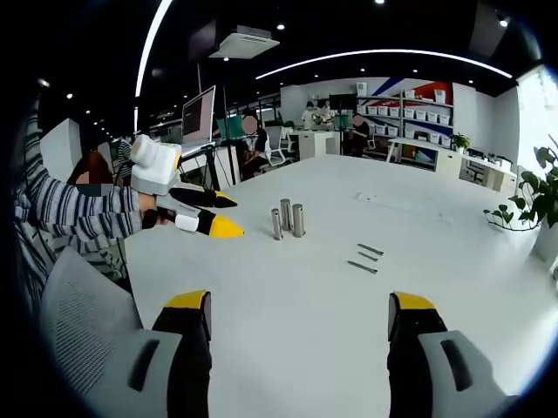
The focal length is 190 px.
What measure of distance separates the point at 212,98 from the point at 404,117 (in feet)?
16.575

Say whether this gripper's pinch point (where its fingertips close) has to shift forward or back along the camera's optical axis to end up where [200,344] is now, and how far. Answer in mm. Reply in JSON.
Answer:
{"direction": "back", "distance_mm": 61}

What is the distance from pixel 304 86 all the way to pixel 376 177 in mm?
5915

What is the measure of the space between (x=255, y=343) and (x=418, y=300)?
180mm

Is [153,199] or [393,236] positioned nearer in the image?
[153,199]

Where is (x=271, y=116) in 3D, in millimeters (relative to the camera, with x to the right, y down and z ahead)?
(-645, -3285, 5592)

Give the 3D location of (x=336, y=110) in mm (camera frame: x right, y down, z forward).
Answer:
(1025, -2293, 3542)

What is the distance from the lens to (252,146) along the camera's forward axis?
2.439m

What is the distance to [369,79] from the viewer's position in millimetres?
4003

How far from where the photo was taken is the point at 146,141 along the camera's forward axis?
0.531ft

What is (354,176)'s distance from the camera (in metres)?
0.710

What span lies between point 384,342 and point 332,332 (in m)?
0.067

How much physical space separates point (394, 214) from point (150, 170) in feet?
1.643

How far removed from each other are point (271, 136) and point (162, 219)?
105.46 inches

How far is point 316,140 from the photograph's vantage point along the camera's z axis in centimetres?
338.6

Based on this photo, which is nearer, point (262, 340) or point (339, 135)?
point (262, 340)

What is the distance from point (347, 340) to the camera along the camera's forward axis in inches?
6.66

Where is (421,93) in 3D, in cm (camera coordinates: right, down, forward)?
(357.5, -328.2, 325.5)

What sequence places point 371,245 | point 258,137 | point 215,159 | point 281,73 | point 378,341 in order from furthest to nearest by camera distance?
point 281,73 → point 258,137 → point 215,159 → point 371,245 → point 378,341

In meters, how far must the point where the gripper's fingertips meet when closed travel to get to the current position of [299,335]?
0.100

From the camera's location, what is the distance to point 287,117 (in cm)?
549.7

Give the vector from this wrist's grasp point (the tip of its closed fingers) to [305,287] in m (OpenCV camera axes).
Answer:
(0.017, 0.046, 0.125)

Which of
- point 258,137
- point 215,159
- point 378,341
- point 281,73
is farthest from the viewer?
point 281,73

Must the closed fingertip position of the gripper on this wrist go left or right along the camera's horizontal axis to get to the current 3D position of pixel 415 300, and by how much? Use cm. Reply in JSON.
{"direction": "right", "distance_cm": 7.0}

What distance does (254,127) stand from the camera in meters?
2.209

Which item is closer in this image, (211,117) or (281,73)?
(211,117)

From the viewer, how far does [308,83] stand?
4.900 metres
